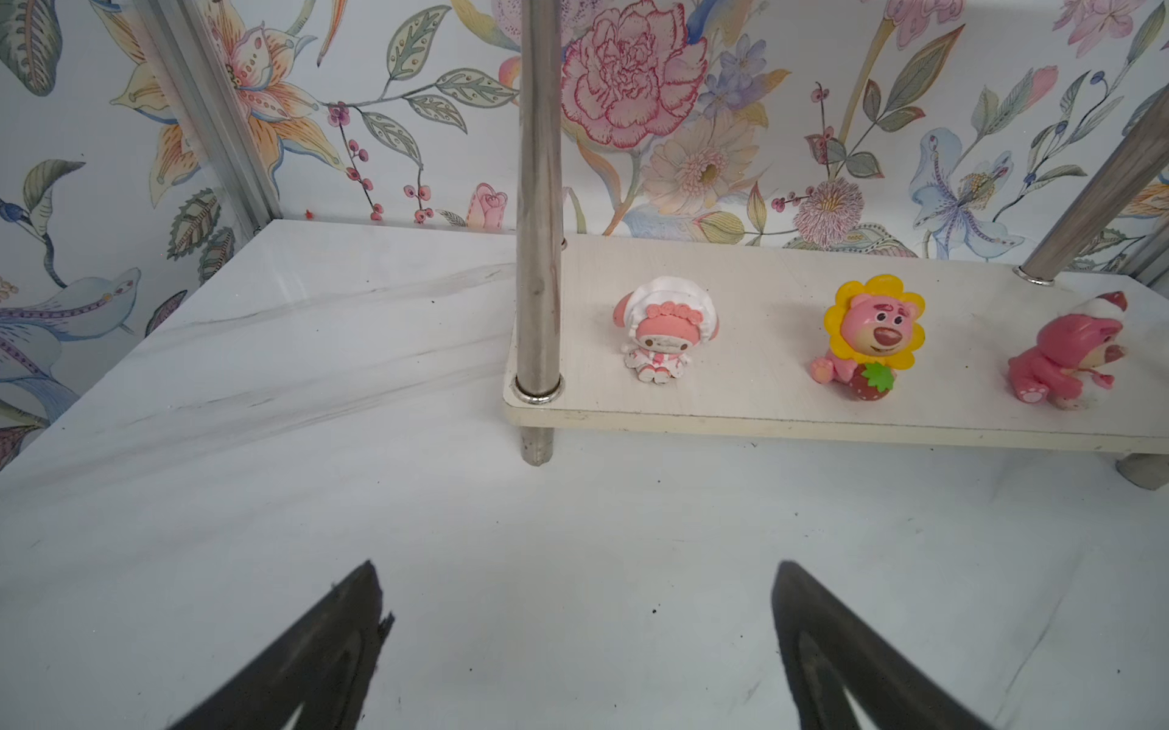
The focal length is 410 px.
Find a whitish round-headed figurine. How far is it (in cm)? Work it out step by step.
Location: (667, 315)
Opposite edges: (622, 350), (713, 304)
Apparent span = sqrt((713 - 622)^2 + (350 - 304)^2) = 102 px
True span: about 6.0 cm
Distance from the camera = focal length * true span / apparent span = 410 * 6.0 / 102 = 24.1 cm
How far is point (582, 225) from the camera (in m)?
0.548
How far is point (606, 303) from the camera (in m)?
0.307
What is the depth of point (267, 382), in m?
0.314
